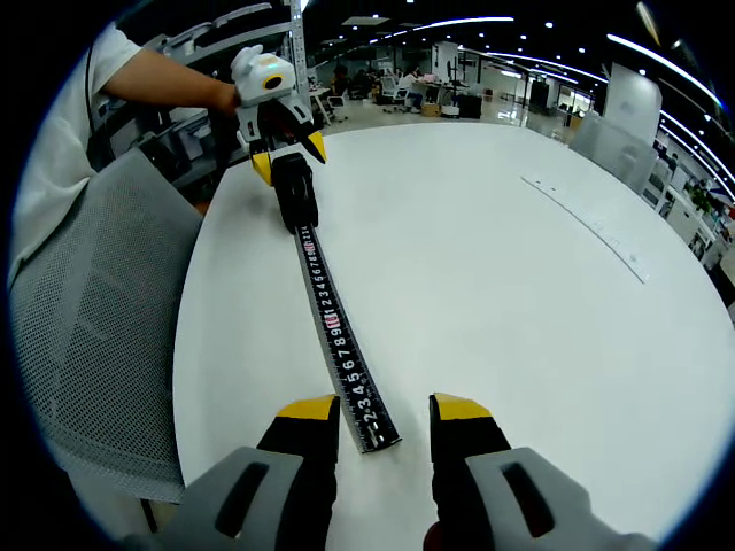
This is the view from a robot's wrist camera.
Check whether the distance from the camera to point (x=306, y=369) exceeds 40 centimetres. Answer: no
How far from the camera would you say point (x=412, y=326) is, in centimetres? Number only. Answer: 19.3
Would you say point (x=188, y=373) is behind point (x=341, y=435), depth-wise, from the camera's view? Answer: yes
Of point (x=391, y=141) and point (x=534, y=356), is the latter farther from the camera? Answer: no
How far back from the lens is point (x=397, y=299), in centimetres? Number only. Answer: 21.2
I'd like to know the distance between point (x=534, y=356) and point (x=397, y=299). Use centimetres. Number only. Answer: 13.0
